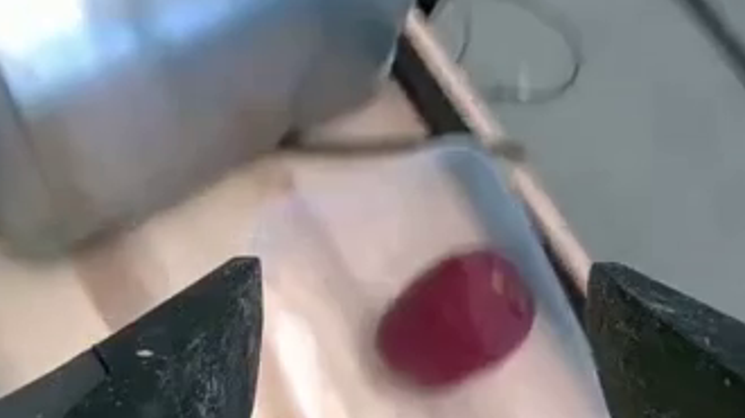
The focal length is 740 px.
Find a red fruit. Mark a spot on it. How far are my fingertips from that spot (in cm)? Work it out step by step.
Where the fingertips would meet: pixel (436, 292), depth ≈ 10.9 cm
Red fruit: pixel (454, 324), depth ≈ 36.3 cm
Ahead = object depth - fingertip depth = 36.3 - 10.9 = 25.4 cm
Right of the fingertips ≈ 3.4 cm
Down from the fingertips ≈ 5.9 cm
Total distance = √(ahead² + right² + down²) = √(25.4² + 3.4² + 5.9²) = 26.3 cm
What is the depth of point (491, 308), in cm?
35.9
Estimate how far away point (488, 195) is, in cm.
46.6
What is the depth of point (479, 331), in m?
0.36
